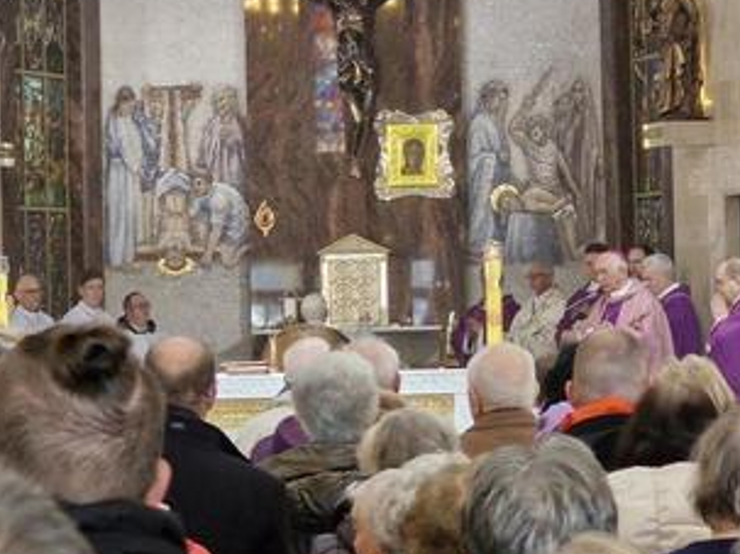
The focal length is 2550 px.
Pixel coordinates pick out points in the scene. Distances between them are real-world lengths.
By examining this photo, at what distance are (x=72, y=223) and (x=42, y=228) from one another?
588 mm

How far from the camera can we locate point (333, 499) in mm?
7214

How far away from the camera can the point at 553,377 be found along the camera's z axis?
37.0ft

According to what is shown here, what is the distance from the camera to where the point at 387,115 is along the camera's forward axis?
2529 centimetres

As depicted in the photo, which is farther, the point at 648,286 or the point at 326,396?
the point at 648,286

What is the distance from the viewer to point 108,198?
25143mm

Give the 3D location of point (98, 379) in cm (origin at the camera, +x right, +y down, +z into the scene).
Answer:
(-41, 15, 384)

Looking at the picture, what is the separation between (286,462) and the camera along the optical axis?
297 inches

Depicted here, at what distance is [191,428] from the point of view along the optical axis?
6353 mm

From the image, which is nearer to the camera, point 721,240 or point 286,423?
point 286,423

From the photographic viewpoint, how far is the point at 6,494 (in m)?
1.49

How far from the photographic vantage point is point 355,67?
25.4 metres

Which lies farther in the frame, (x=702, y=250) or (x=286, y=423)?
(x=702, y=250)

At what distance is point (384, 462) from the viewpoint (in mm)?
6652

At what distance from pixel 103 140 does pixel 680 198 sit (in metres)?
5.81

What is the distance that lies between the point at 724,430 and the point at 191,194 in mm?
20089

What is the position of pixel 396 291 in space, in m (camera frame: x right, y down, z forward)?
(0.27, 0.14, 25.25)

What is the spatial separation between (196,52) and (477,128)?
2994 mm

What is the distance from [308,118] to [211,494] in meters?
19.8

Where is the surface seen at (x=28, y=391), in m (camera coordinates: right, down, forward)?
(-0.51, 0.17, 3.83)

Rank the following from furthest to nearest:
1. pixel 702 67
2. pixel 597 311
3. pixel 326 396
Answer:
1. pixel 702 67
2. pixel 597 311
3. pixel 326 396

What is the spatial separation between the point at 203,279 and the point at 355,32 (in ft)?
9.48

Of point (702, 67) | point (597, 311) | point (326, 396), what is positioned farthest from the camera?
point (702, 67)
